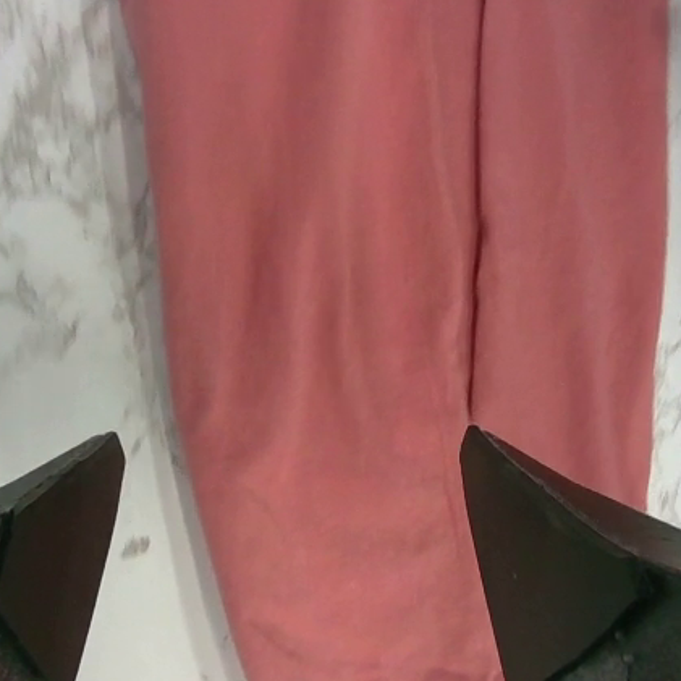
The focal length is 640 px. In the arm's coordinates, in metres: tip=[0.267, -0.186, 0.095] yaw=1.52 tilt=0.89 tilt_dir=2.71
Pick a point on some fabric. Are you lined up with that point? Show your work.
Fabric: pixel (410, 173)
Going straight down, the gripper lands at: (195, 407)
Gap right in the picture ~ 0.086 m
Gap up in the picture ~ 0.086 m
Picture right, in the arm's axes = (cos(yaw), sin(yaw)) = (cos(1.52), sin(1.52)) = (0.051, 0.999)
Picture up, in the arm's axes = (-sin(yaw), cos(yaw)) = (-0.999, 0.051)
Move = gap right * picture right + gap up * picture up = 0.086 * (0.051, 0.999) + 0.086 * (-0.999, 0.051) = (-0.082, 0.090) m
New position = tip + move = (0.267, -0.186) + (-0.082, 0.090) = (0.185, -0.096) m
Length of the move = sqrt((-0.082)**2 + 0.090**2) = 0.122 m
Lined up (within 0.02 m)? 0.122 >= 0.02, so no
